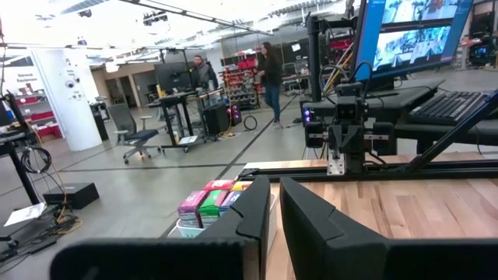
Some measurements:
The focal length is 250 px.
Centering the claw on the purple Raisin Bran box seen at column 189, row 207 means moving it 13 centimetres left and 23 centimetres down.
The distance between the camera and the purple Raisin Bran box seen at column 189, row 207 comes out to 48 centimetres.
